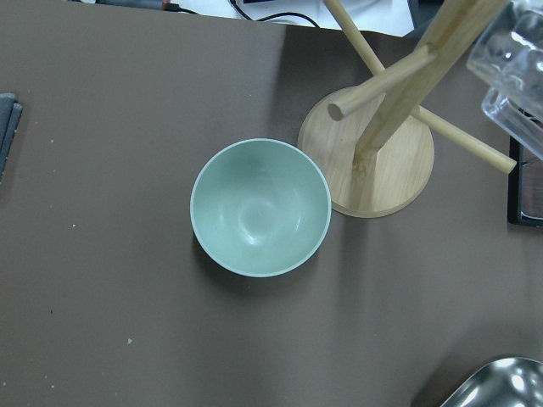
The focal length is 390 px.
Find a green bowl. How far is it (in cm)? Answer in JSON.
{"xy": [260, 203], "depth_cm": 42.2}
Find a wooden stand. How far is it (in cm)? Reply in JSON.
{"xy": [377, 170], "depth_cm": 42.8}
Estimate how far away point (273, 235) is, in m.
0.416
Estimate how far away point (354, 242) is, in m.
0.424
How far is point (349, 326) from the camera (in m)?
0.408
